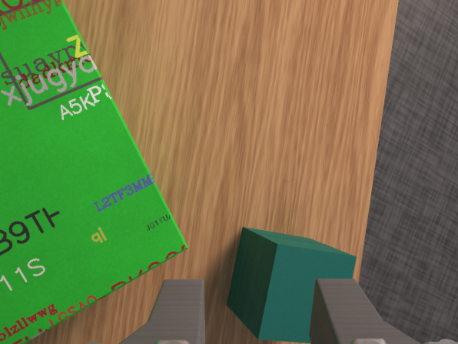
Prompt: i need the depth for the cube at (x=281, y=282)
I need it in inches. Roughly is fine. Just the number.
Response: 6

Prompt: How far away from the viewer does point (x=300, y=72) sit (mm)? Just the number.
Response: 202

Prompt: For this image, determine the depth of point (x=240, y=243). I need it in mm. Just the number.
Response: 194

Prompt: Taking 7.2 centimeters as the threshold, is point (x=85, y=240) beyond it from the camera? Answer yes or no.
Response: yes

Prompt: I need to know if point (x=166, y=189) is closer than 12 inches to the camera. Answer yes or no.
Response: yes

